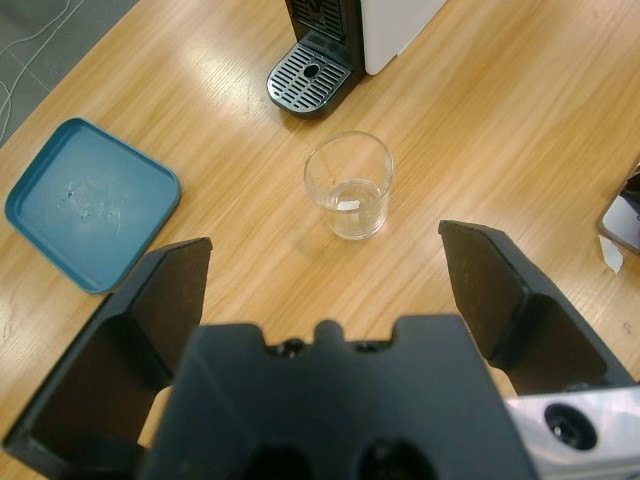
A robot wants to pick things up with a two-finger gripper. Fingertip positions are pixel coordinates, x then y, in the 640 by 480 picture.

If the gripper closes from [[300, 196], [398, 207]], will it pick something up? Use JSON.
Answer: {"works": true}

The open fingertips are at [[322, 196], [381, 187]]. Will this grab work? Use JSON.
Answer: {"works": false, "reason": "too_narrow"}

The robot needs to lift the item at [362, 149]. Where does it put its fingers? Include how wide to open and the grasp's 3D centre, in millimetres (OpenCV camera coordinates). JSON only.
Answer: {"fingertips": [[303, 191], [400, 186]], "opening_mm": 86, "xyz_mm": [21, -63, 265]}

